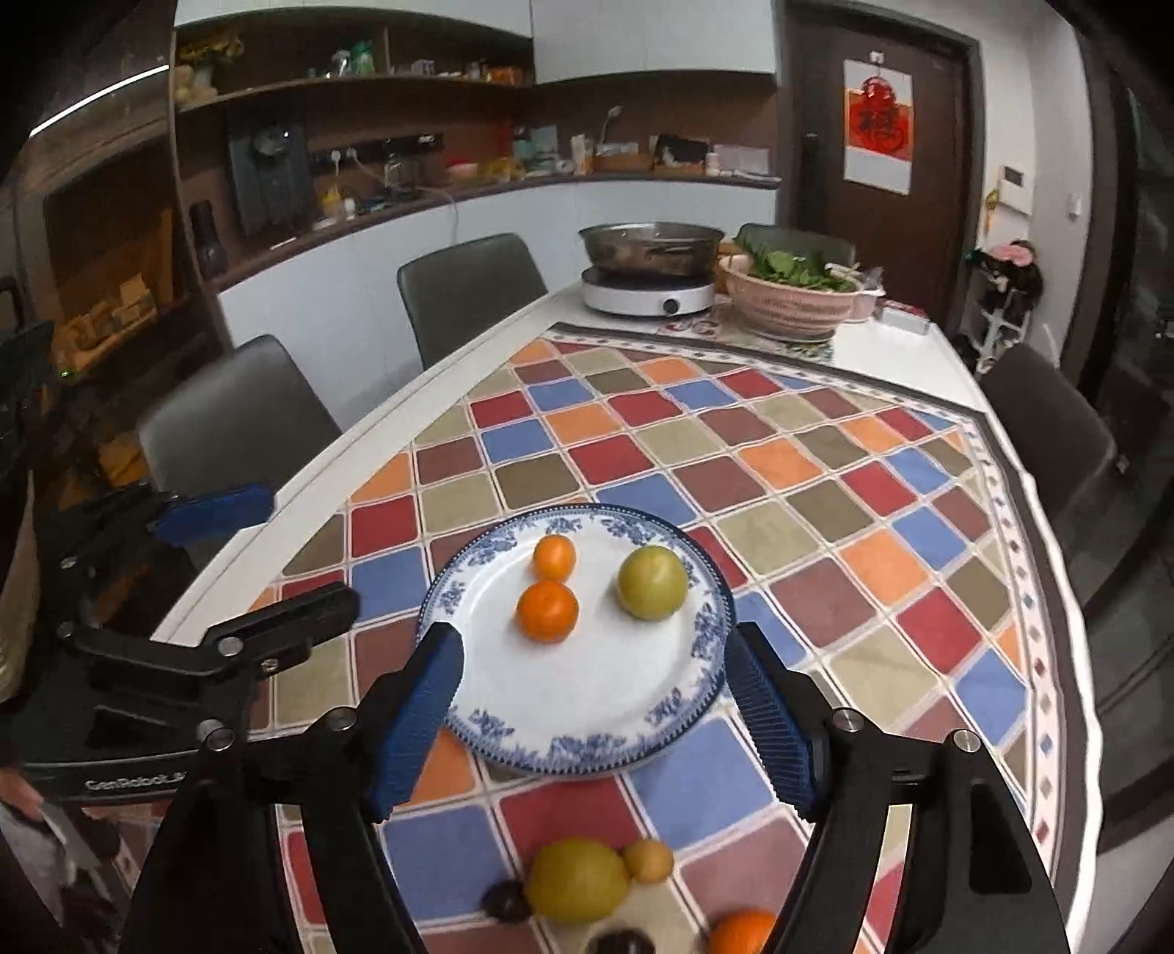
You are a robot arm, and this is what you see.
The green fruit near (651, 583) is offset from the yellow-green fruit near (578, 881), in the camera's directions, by 4.4 cm to the right, 11.7 cm up and 13.4 cm forward.
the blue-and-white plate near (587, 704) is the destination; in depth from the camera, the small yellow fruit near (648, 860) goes farther
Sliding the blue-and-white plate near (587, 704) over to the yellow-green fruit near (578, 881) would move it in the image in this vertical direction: down.
